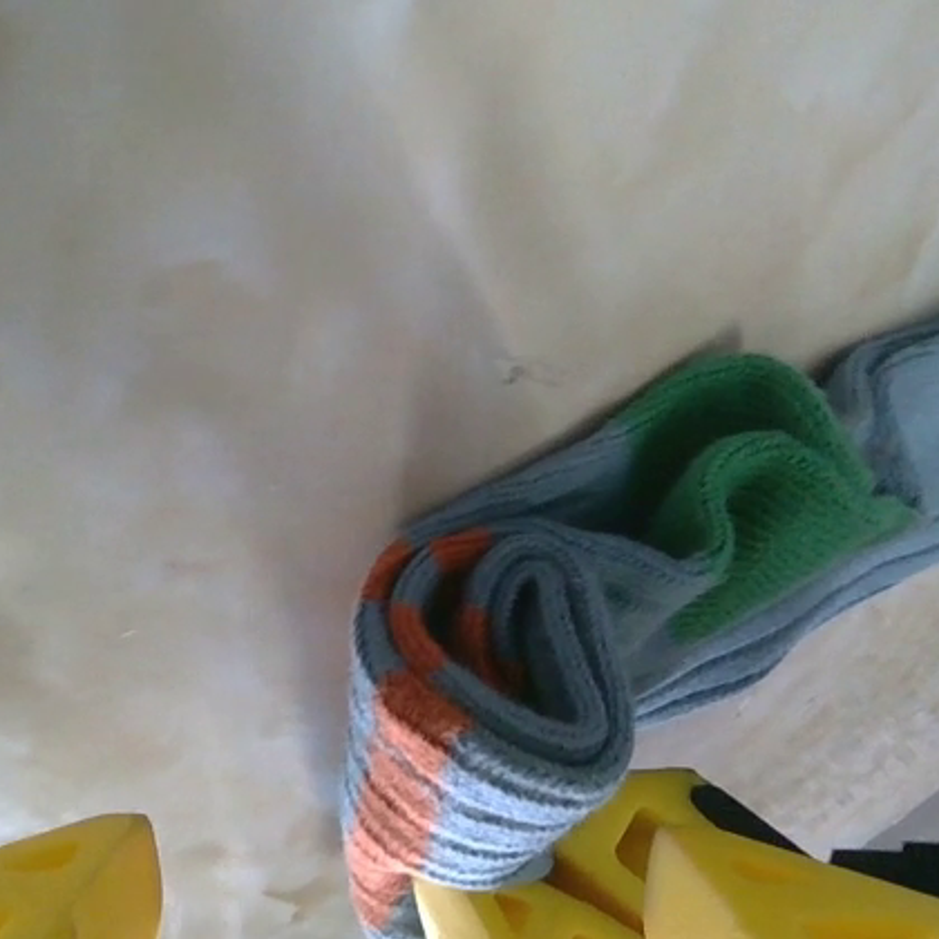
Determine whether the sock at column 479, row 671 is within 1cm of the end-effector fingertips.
no
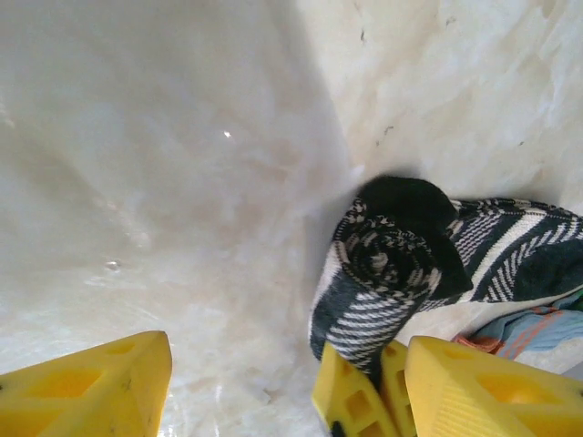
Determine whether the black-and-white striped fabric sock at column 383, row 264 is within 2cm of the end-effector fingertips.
no
